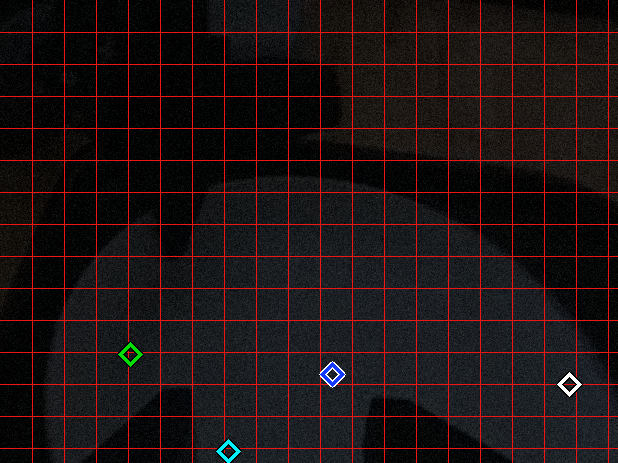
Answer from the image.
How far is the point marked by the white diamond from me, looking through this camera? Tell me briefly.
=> The depth is 40.2 cm.
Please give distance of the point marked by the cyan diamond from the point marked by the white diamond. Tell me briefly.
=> roughly 17.0 cm
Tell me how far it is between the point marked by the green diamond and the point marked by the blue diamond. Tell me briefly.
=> The distance is about 9.6 cm.
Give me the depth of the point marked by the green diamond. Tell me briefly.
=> The depth is 36.7 cm.
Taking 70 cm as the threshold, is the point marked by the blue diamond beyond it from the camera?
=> nope
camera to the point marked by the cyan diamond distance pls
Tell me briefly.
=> It's roughly 34.9 cm from the lens.
